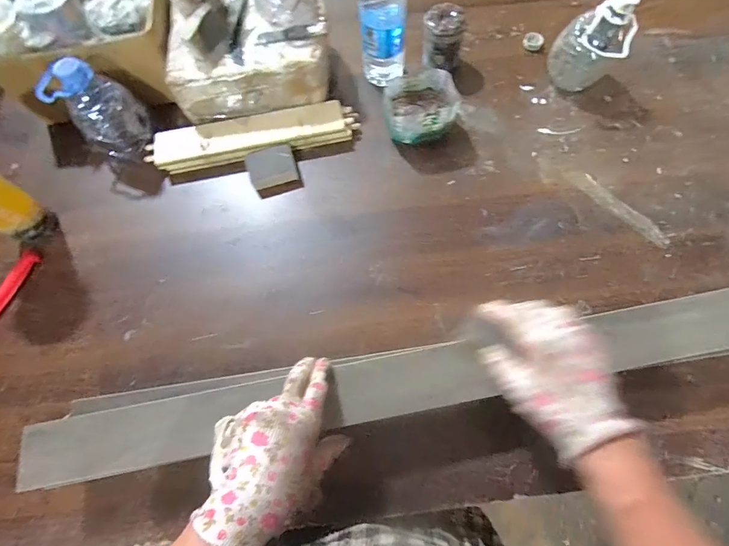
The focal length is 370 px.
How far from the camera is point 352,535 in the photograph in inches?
12.40

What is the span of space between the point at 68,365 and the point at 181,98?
0.39 m

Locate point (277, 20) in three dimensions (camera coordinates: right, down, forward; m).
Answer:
(-0.124, -0.362, 0.523)

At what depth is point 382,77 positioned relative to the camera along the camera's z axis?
0.61 meters

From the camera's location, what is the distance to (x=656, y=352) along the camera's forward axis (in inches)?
16.14

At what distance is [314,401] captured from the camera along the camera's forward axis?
0.34 metres

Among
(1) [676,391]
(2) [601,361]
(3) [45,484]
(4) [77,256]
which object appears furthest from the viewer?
(4) [77,256]

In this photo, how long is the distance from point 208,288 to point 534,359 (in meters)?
0.42

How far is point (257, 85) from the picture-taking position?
0.52 meters

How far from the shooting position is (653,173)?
0.54 m

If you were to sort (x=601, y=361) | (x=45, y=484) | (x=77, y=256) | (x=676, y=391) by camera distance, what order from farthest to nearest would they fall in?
(x=77, y=256), (x=676, y=391), (x=45, y=484), (x=601, y=361)

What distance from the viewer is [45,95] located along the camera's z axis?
0.47m

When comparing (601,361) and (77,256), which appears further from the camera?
(77,256)

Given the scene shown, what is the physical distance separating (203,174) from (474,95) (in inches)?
17.79

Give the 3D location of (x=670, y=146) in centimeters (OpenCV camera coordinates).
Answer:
(46.6, -19.4, 55.2)

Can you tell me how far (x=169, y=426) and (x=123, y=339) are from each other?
168 millimetres

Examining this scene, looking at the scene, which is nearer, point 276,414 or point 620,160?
point 276,414

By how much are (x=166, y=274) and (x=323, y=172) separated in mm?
271

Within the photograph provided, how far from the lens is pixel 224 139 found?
1.824 feet

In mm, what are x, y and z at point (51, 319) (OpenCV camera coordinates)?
(-415, 61, 490)

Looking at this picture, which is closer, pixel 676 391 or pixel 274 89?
pixel 676 391

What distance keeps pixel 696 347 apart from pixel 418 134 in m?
0.43

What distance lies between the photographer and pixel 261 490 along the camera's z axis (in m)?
0.29
